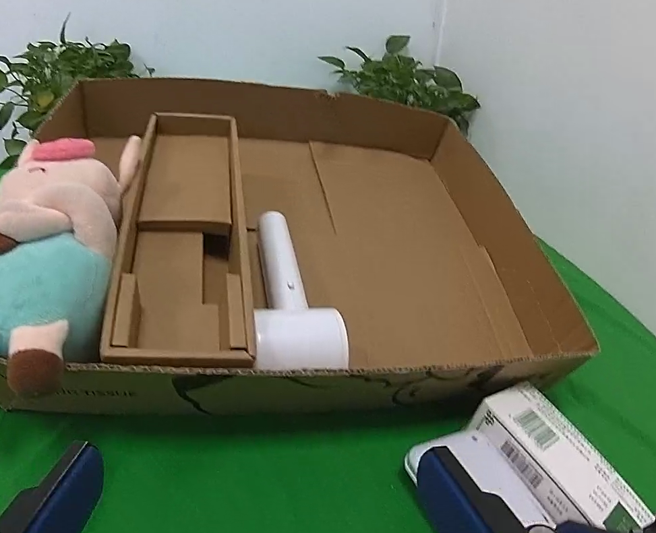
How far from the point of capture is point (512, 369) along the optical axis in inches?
9.99

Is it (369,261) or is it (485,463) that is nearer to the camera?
(485,463)

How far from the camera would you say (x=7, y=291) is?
0.156 metres

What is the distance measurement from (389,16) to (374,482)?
4.362 feet

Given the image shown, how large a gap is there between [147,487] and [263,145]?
38.2 centimetres

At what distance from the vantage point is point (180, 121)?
352 mm

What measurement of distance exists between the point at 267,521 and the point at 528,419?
177mm

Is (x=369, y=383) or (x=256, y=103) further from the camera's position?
(x=256, y=103)

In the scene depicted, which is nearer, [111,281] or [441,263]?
[111,281]

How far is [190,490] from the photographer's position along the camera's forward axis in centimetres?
18.5

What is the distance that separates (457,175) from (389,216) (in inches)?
4.99

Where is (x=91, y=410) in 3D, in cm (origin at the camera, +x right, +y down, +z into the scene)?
(-13.6, 8.1, 20.0)

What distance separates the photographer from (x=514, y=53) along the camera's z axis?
862 millimetres

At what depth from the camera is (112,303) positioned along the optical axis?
195mm

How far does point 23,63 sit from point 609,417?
1356mm

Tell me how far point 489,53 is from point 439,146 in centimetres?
69.2

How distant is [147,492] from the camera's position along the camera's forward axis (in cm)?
17.5

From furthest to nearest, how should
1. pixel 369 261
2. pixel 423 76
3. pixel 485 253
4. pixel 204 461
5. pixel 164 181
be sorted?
pixel 423 76 → pixel 485 253 → pixel 369 261 → pixel 164 181 → pixel 204 461

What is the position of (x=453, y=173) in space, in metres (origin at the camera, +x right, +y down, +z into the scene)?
(0.156, -0.117, 0.486)

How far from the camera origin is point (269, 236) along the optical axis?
0.310 metres

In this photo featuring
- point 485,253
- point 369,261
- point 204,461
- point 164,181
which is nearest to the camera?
point 204,461

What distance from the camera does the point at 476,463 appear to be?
212 mm

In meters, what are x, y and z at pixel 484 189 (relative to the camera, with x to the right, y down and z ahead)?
(0.174, -0.089, 0.429)
